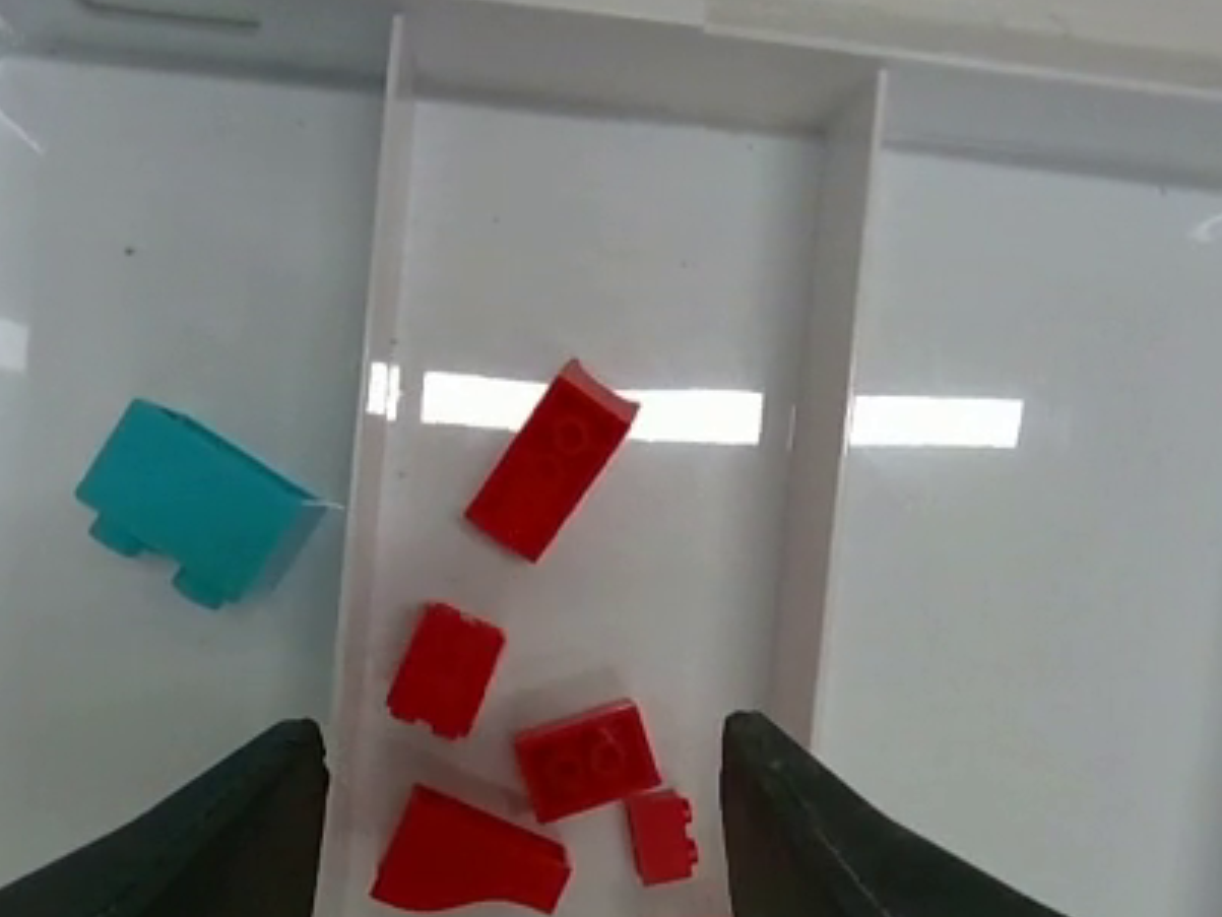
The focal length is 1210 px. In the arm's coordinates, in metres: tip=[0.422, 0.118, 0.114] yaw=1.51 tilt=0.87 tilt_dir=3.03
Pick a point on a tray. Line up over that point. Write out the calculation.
Tray: at (1107, 99)
Spot straight below the gripper: (515, 685)
Error right in the image ≈ 0.100 m
Error up in the image ≈ 0.099 m
Image right, in the arm's axes = (cos(yaw), sin(yaw)) = (cos(1.51), sin(1.51)) = (0.061, 0.998)
Image up, in the arm's axes = (-sin(yaw), cos(yaw)) = (-0.998, 0.061)
Move = error right × image right + error up × image up = 0.100 × (0.061, 0.998) + 0.099 × (-0.998, 0.061) = (-0.093, 0.106) m
Goal = tip + move = (0.422, 0.118) + (-0.093, 0.106) = (0.329, 0.224) m
Length of the move = √((-0.093)² + 0.106²) = 0.141 m
Already lined up (within 0.02 m)? 0.141 ≥ 0.02, so no
